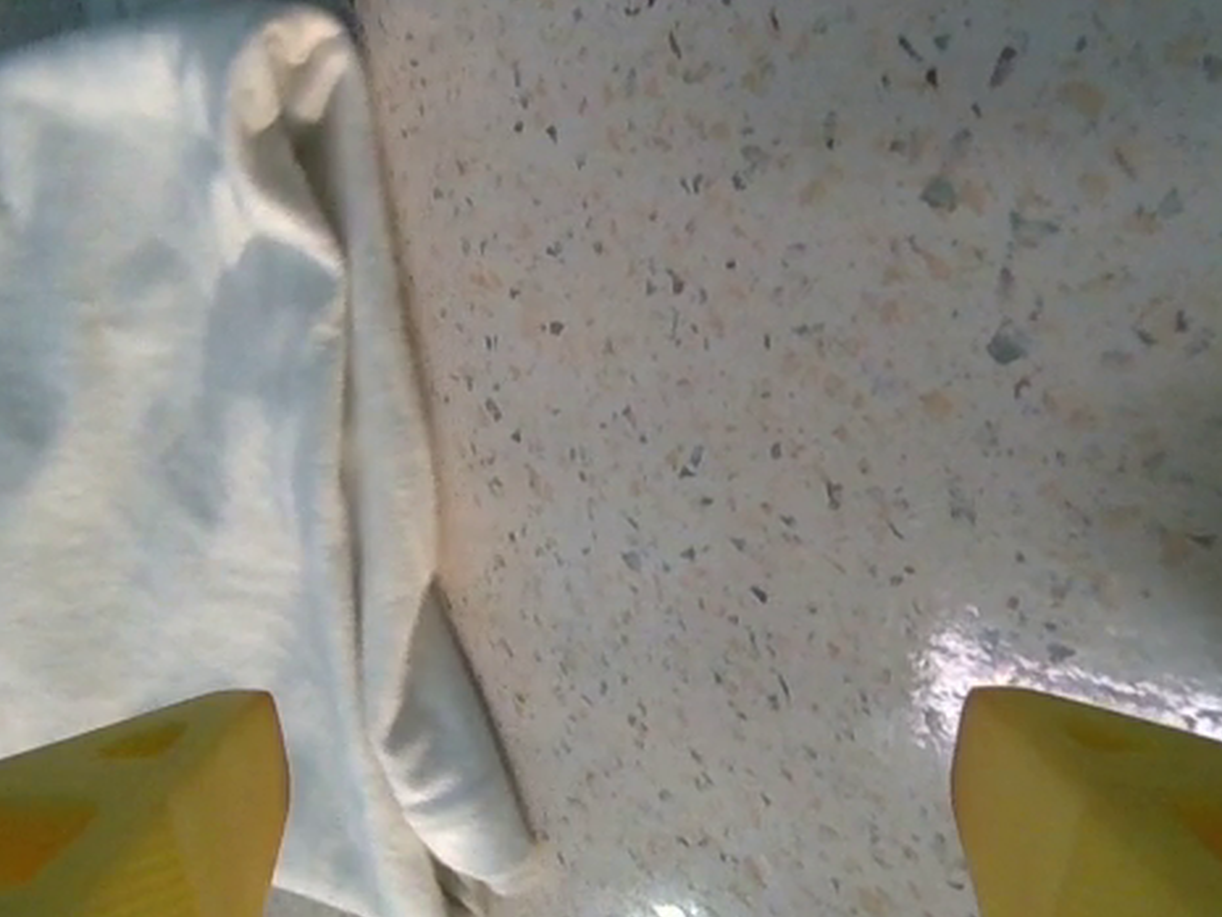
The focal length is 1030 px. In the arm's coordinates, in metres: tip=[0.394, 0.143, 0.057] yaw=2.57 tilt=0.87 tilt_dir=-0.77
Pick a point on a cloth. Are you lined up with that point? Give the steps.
Cloth: pixel (93, 453)
Going straight down, the gripper lands at: (913, 573)
Gap right in the image ~ -0.204 m
Gap up in the image ~ -0.037 m (measured in the arm's xy plane; from this camera angle, the point appears above the landing spot)
Image right, in the arm's axes = (cos(yaw), sin(yaw)) = (cos(2.57), sin(2.57)) = (-0.841, 0.541)
Image up, in the arm's axes = (-sin(yaw), cos(yaw)) = (-0.541, -0.841)
Move = gap right * image right + gap up * image up = -0.204 * (-0.841, 0.541) + (-0.037) * (-0.541, -0.841) = (0.192, -0.079) m
New position = tip + move = (0.394, 0.143) + (0.192, -0.079) = (0.586, 0.064) m
Length of the move = sqrt(0.192**2 + (-0.079)**2) = 0.208 m
Lined up (within 0.02 m)? 0.208 >= 0.02, so no
